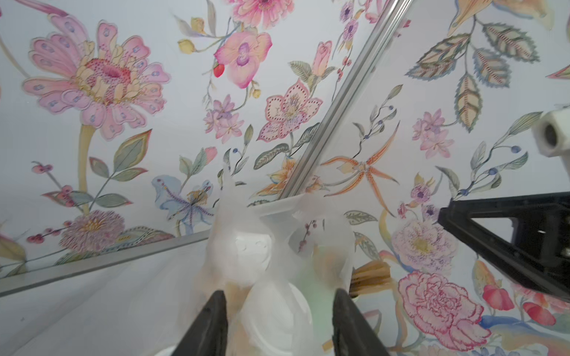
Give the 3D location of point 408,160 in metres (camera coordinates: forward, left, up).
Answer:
(0.555, -0.273, 0.037)

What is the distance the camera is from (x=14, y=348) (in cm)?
30.3

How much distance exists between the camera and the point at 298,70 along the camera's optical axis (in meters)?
0.489

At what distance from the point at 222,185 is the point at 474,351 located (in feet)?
1.924

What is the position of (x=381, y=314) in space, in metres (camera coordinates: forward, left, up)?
(0.604, -0.227, -0.298)

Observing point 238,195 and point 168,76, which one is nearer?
point 168,76

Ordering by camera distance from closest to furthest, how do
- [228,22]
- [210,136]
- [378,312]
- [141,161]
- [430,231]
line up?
[228,22] < [141,161] < [210,136] < [430,231] < [378,312]

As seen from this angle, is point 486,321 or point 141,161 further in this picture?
point 486,321

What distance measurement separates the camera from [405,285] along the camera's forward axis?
22.45 inches

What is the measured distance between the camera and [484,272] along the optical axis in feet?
1.578

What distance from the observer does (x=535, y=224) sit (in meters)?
0.178

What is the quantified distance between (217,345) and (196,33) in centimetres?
35.9

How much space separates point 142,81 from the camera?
1.081 ft

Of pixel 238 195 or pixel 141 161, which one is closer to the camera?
pixel 141 161

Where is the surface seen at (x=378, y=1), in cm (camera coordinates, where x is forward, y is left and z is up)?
(51.1, -19.7, 35.1)

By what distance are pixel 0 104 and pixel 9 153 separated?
0.060 metres

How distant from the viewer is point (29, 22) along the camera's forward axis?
233 millimetres

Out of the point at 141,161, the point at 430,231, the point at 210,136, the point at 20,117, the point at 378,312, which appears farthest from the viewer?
the point at 378,312

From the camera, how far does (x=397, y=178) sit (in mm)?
571

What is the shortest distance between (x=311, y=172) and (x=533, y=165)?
445mm

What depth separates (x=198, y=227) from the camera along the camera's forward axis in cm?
58.6

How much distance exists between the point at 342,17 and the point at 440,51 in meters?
0.214

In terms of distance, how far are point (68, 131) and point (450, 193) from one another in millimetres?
649
